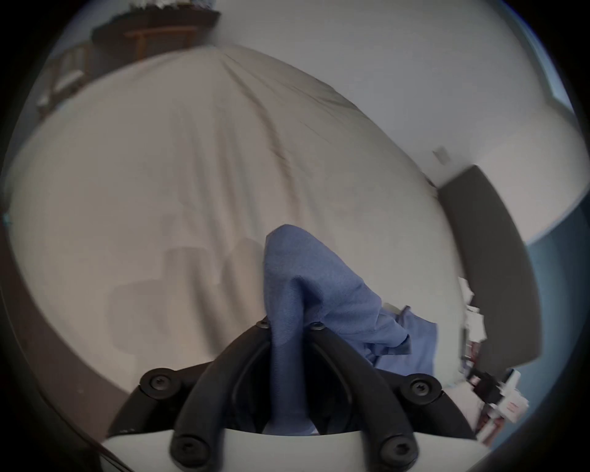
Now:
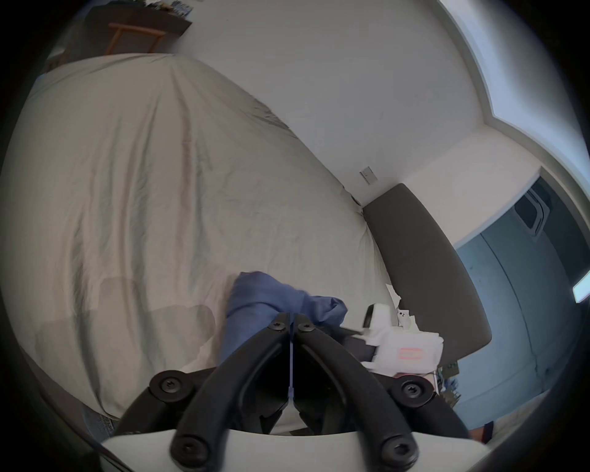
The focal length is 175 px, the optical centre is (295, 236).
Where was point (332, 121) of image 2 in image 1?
[400, 98]
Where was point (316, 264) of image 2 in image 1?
[409, 266]
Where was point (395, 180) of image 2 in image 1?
[468, 161]
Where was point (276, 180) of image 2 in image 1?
[367, 176]
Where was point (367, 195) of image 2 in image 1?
[442, 177]
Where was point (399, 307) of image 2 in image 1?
[470, 303]
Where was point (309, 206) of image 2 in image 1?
[397, 200]
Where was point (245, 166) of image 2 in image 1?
[338, 165]
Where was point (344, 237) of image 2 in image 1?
[427, 230]
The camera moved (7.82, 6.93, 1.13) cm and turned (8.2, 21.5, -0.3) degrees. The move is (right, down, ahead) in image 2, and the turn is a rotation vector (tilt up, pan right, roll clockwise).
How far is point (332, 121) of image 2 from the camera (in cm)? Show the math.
Same point in image 1: (400, 98)
Lens distortion: too large to triangulate
Estimated depth: about 112.0 cm
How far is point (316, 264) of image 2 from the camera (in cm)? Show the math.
Same point in image 1: (409, 266)
Lens distortion: too large to triangulate
Estimated depth: about 44.2 cm
